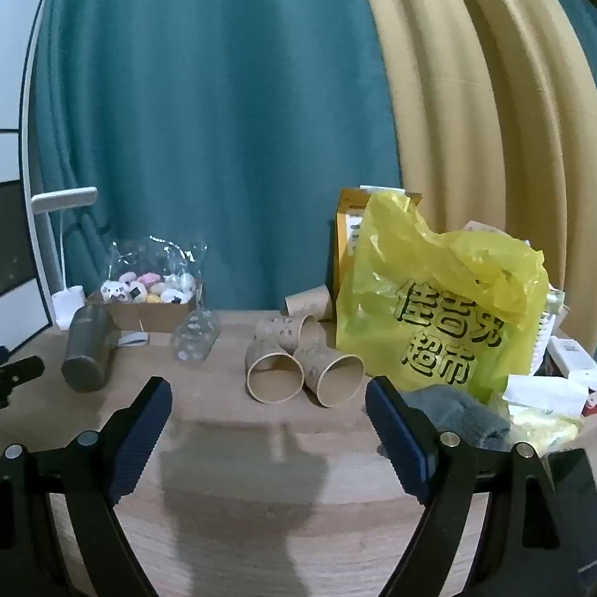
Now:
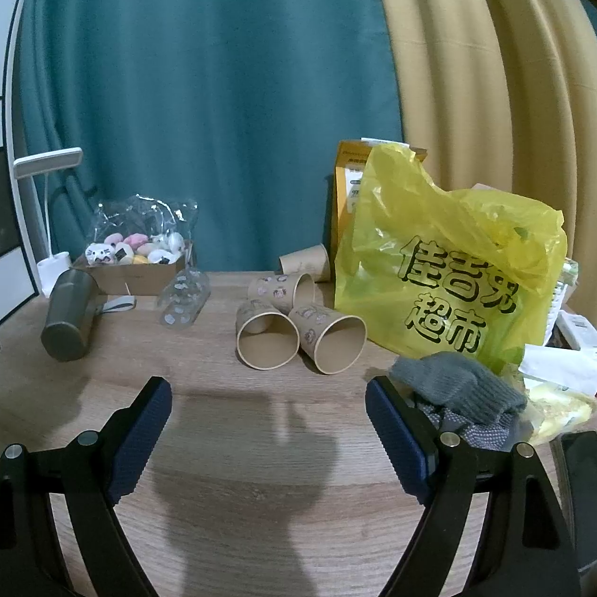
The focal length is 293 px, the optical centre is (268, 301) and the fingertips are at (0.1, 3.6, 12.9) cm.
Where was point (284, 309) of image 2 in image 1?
[289, 348]
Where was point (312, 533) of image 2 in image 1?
[316, 544]
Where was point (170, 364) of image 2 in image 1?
[184, 396]
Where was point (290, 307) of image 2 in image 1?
[295, 347]
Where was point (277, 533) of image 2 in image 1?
[285, 545]
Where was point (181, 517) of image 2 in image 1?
[198, 531]
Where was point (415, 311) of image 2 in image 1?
[409, 348]
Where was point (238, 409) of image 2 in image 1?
[249, 438]
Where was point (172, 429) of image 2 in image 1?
[186, 453]
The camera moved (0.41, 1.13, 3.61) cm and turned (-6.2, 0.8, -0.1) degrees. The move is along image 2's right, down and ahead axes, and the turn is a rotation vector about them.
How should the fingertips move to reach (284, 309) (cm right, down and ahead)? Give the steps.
Same point in image 1: (289, 348)
Lens distortion: small
Corrected for the turn = (289, 348) rotated by (6.2, -0.8, 0.1) degrees = (285, 316)
Disparity in y = 316 − 309 = 7 px, too small to triangulate
Estimated depth ≈ 38.6 cm
Right of the camera = (x − centre x) × depth ÷ focal length = (284 − 268) × 38.6 ÷ 293 = 2.1 cm
Down from the camera = (y − centre y) × depth ÷ focal length = (309 − 301) × 38.6 ÷ 293 = 1.1 cm
From the fingertips = (right, down, depth) − fingertips = (2.1, 1.1, 38.6) − (0.1, 3.6, 12.9) = (2.0, -2.5, 25.7) cm
Between the fingers? no
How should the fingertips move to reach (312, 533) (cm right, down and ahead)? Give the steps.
Same point in image 1: (316, 544)
Lens distortion: too large to triangulate
Estimated depth ≈ 16.5 cm
Right of the camera ≈ 3.3 cm
Down from the camera ≈ 17.2 cm
From the fingertips = (right, down, depth) − fingertips = (3.3, 17.2, 16.5) − (0.1, 3.6, 12.9) = (3.2, 13.6, 3.6) cm
Between the fingers? no
